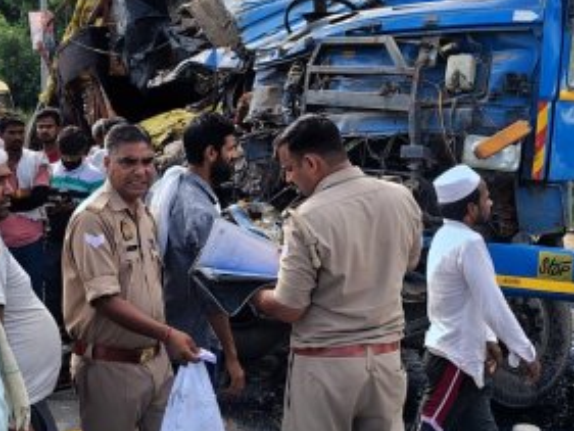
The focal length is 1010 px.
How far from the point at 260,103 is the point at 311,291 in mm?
3594

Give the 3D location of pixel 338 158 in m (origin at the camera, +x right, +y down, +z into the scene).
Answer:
(0.17, -0.20, 3.51)

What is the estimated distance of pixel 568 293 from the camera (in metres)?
5.43

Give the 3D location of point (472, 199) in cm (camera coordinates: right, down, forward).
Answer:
(74, -7, 415)

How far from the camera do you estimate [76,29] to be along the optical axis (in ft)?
34.9

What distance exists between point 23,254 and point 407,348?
7.66ft

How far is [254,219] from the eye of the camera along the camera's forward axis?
6.35 m

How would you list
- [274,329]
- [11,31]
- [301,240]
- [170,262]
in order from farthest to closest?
[11,31] → [274,329] → [170,262] → [301,240]

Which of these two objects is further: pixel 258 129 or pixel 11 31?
pixel 11 31

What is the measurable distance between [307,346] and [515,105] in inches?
117

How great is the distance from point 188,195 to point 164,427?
91 cm

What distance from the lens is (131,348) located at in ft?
11.8

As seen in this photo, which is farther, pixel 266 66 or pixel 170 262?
pixel 266 66

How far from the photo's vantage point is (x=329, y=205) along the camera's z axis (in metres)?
3.39

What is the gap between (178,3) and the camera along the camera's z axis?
31.4ft

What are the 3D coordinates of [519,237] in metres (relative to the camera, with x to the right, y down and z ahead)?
(1.37, 0.13, 6.12)

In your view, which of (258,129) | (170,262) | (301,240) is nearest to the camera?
(301,240)

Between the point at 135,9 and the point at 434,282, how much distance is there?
20.3 feet

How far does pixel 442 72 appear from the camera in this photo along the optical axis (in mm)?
6083

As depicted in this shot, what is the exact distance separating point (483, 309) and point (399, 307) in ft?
2.28

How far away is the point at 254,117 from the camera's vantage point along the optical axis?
6844 mm

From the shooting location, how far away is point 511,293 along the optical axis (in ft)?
18.1
